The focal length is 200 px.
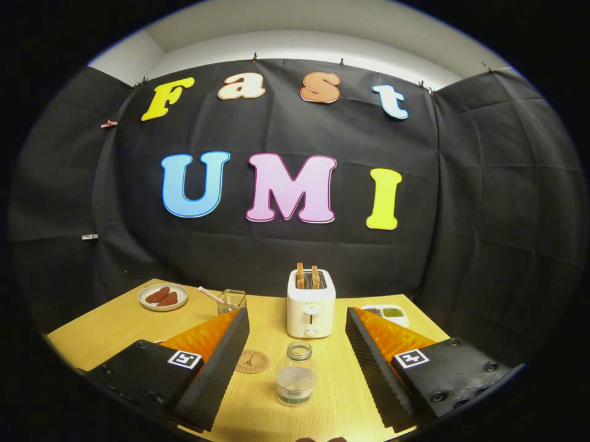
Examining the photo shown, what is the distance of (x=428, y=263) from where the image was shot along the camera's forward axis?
0.857m

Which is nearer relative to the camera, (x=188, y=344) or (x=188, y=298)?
(x=188, y=344)

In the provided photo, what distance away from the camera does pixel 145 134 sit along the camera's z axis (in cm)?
73.7

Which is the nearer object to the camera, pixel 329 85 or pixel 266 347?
pixel 266 347

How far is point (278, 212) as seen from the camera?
76.9 centimetres

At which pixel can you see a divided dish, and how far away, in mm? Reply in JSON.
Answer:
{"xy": [389, 314], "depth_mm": 517}

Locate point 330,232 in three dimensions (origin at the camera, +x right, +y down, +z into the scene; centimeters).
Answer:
(14.1, 5.3, 78.0)

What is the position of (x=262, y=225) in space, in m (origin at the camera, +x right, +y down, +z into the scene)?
(-0.124, 0.020, 0.769)

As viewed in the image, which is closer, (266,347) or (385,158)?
(266,347)

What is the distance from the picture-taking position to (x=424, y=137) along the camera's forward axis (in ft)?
2.621

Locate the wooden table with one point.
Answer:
[105,329]

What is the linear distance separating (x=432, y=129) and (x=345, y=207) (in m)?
0.750

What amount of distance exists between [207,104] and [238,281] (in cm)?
95.3

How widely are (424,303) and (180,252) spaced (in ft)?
4.089

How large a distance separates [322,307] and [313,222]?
1.379 feet

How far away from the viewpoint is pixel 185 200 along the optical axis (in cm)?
75.7

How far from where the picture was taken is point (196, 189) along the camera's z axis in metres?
0.757

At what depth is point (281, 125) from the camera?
0.764m

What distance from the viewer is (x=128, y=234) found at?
765 millimetres
